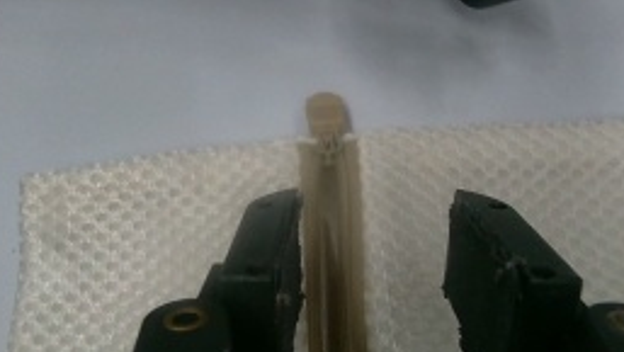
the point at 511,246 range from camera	79mm.
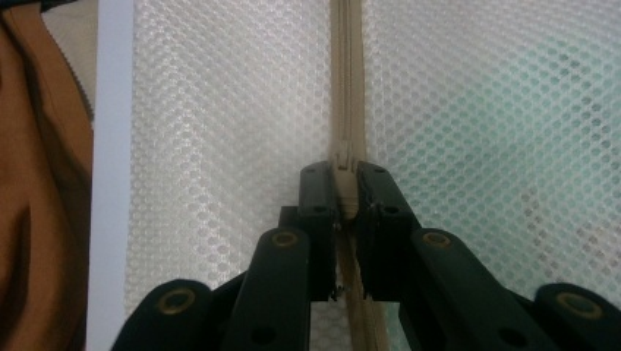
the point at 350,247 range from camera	94mm.
